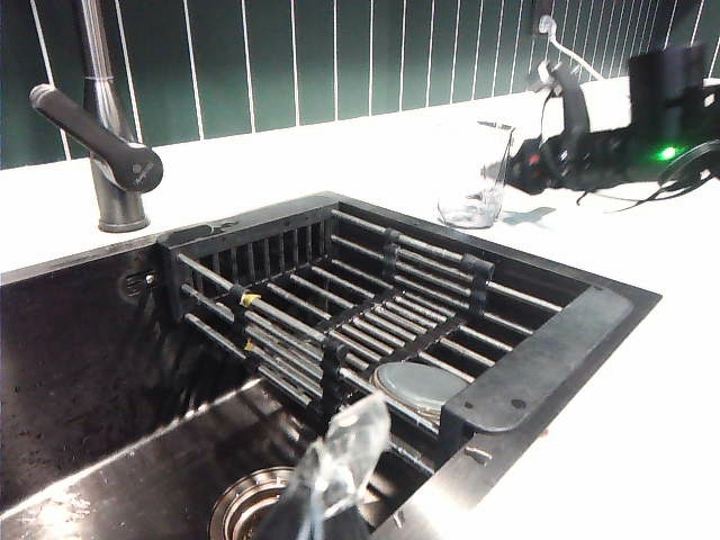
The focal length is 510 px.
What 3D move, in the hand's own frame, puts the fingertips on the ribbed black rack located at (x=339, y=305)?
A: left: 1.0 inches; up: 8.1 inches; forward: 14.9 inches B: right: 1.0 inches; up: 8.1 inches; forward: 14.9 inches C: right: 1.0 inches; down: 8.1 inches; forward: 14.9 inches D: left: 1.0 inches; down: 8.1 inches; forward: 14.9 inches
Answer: D
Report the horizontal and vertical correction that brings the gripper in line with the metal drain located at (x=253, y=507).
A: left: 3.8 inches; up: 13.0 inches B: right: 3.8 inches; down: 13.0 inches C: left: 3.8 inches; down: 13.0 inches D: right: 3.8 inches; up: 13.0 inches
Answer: C
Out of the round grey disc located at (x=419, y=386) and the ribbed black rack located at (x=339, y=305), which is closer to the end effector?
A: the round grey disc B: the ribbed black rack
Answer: A
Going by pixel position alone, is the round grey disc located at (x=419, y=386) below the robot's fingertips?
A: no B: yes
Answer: A
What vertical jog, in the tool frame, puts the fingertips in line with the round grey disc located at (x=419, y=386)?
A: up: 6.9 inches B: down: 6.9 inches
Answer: B
